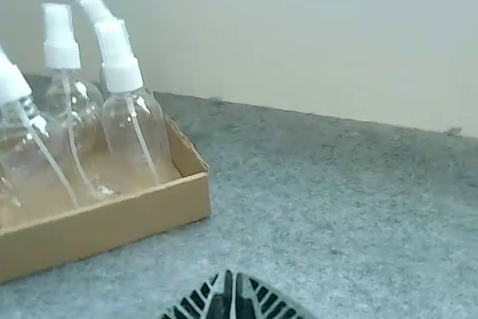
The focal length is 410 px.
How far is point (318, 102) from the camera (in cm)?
45.8
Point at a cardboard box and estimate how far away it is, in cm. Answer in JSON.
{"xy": [13, 251], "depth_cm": 25.8}
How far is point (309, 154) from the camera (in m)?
0.40
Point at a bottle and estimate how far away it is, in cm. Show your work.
Position in the image: (134, 120)
Opposite edges: (102, 110), (152, 96)
Size in the image = √((152 − 102)² + (110 − 96)²) = 52 px
Physical size ≈ 3.4 cm
Distance from the camera = focal length × physical size ÷ size in the image = 410 × 3.4 ÷ 52 = 26.8 cm
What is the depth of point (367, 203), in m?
0.34
